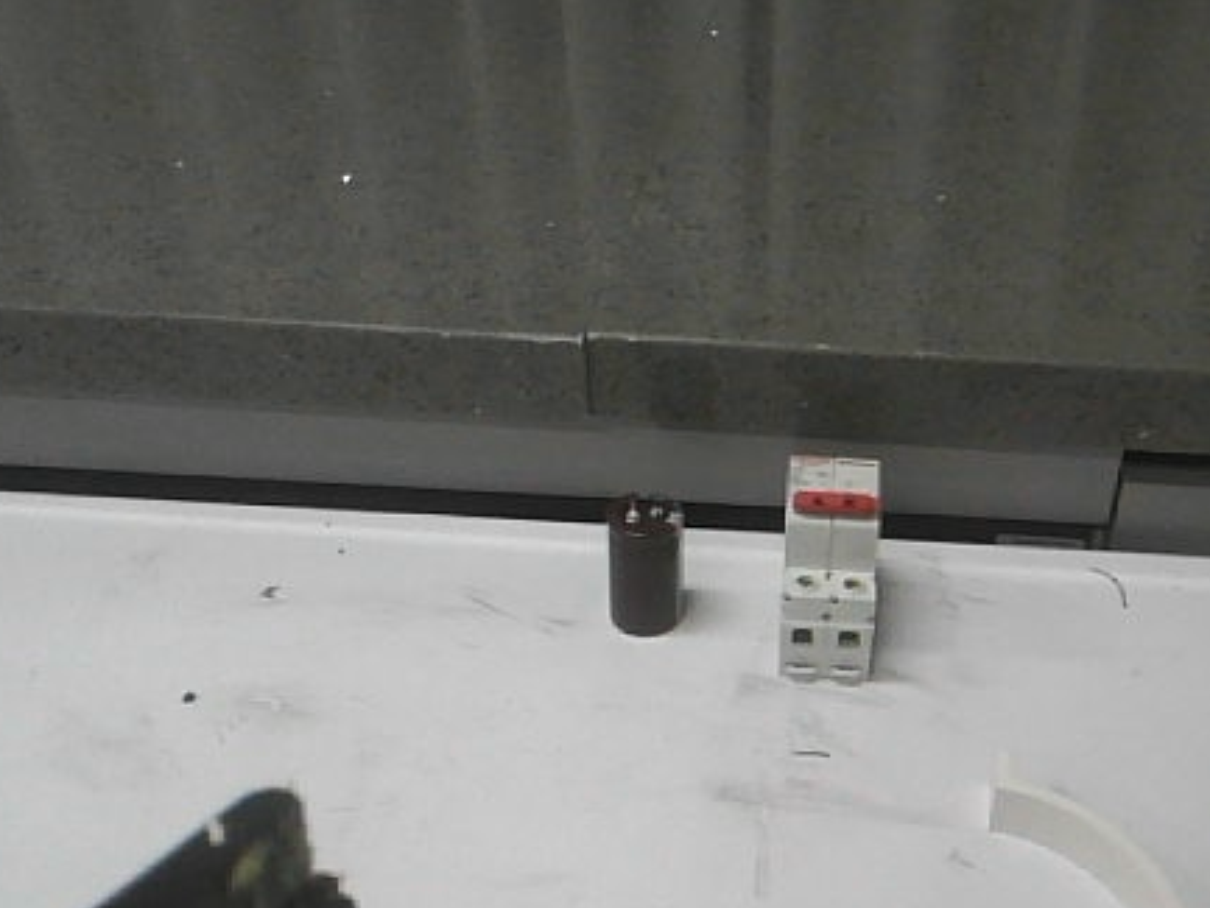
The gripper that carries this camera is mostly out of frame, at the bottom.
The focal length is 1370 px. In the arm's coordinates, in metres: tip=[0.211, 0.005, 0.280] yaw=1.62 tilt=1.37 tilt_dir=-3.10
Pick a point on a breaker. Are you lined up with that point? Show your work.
Breaker: at (834, 493)
Where the gripper would land, going straight down: below the image
Gap right in the image ≈ 0.027 m
Gap up in the image ≈ 0.353 m
Image right, in the arm's axes = (cos(yaw), sin(yaw)) = (cos(1.62), sin(1.62)) = (-0.049, 0.999)
Image up, in the arm's axes = (-sin(yaw), cos(yaw)) = (-0.999, -0.049)
Move = gap right × image right + gap up × image up = 0.027 × (-0.049, 0.999) + 0.353 × (-0.999, -0.049) = (-0.354, 0.010) m
New position = tip + move = (0.211, 0.005) + (-0.354, 0.010) = (-0.143, 0.015) m
Length of the move = √((-0.354)² + 0.010²) = 0.354 m
Lined up (within 0.02 m)? 0.354 ≥ 0.02, so no
